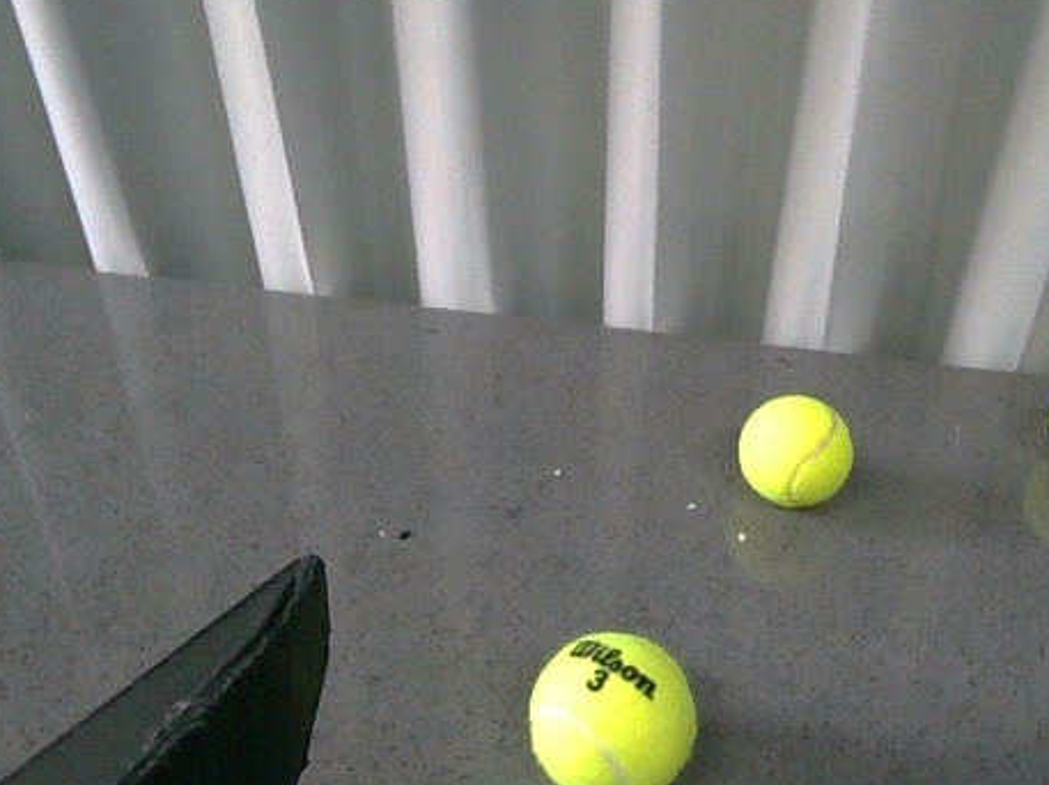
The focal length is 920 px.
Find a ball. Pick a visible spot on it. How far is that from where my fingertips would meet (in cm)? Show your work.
Where the fingertips would meet: pixel (692, 597), depth ≈ 10.2 cm
Ball: pixel (616, 724), depth ≈ 35.0 cm
Forward = object depth - fingertip depth = 35.0 - 10.2 = 24.8 cm
Right of the fingertips ≈ -0.7 cm
Down from the fingertips ≈ 10.1 cm
Distance = √(forward² + right² + down²) = √(24.8² + (-0.7)² + 10.1²) = 26.8 cm
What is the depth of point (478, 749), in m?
0.40
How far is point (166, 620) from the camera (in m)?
0.46
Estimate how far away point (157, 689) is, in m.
0.08
